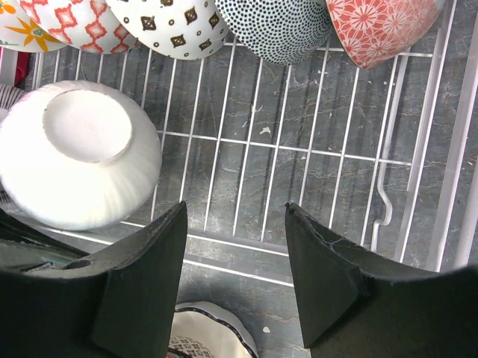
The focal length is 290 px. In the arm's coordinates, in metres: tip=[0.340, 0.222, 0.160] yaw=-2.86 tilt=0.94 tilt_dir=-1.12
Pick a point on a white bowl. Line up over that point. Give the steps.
White bowl: pixel (80, 148)
Where the gripper would land: (269, 201)
Error right in the picture ≈ -0.114 m
Error up in the picture ≈ 0.039 m
Picture right, in the arm's axes = (cos(yaw), sin(yaw)) = (cos(-2.86), sin(-2.86)) = (-0.961, -0.278)
Picture up, in the arm's axes = (-sin(yaw), cos(yaw)) = (0.278, -0.961)
Move = error right * picture right + error up * picture up = -0.114 * (-0.961, -0.278) + 0.039 * (0.278, -0.961) = (0.120, -0.006) m
New position = tip + move = (0.340, 0.222) + (0.120, -0.006) = (0.460, 0.216) m
Distance to move = sqrt(0.120^2 + (-0.006)^2) = 0.120 m
Already lined up (within 0.02 m)? 0.120 >= 0.02, so no
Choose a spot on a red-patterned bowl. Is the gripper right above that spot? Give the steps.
Red-patterned bowl: pixel (374, 29)
Where the gripper would land: (269, 201)
Error right in the picture ≈ 0.074 m
Error up in the picture ≈ 0.102 m
Picture right, in the arm's axes = (cos(yaw), sin(yaw)) = (cos(-2.86), sin(-2.86)) = (-0.961, -0.278)
Picture up, in the arm's axes = (-sin(yaw), cos(yaw)) = (0.278, -0.961)
Move = error right * picture right + error up * picture up = 0.074 * (-0.961, -0.278) + 0.102 * (0.278, -0.961) = (-0.043, -0.119) m
New position = tip + move = (0.340, 0.222) + (-0.043, -0.119) = (0.297, 0.103) m
Distance to move = sqrt((-0.043)^2 + (-0.119)^2) = 0.127 m
Lined up (within 0.02 m)? 0.127 >= 0.02, so no
